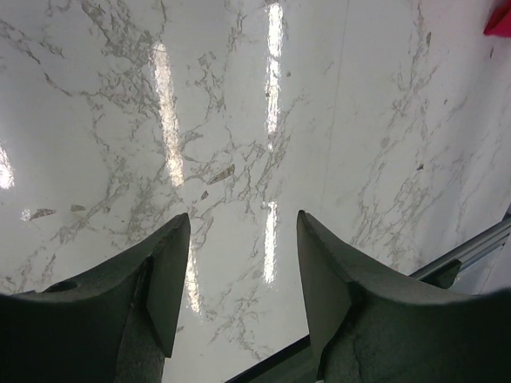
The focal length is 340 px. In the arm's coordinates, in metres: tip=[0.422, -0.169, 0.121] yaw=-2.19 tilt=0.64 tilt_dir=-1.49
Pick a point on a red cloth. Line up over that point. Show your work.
Red cloth: pixel (504, 21)
Going straight down, the gripper lands at: (164, 139)
Error right in the picture ≈ 0.368 m
Error up in the picture ≈ 0.064 m
Picture right, in the arm's axes = (cos(yaw), sin(yaw)) = (cos(-2.19), sin(-2.19)) = (-0.580, -0.814)
Picture up, in the arm's axes = (-sin(yaw), cos(yaw)) = (0.814, -0.580)
Move = error right × picture right + error up × picture up = 0.368 × (-0.580, -0.814) + 0.064 × (0.814, -0.580) = (-0.161, -0.337) m
Target = tip + move = (0.422, -0.169) + (-0.161, -0.337) = (0.261, -0.506) m
Distance to move = √((-0.161)² + (-0.337)²) = 0.373 m
Lined up already (within 0.02 m)? 0.373 ≥ 0.02, so no
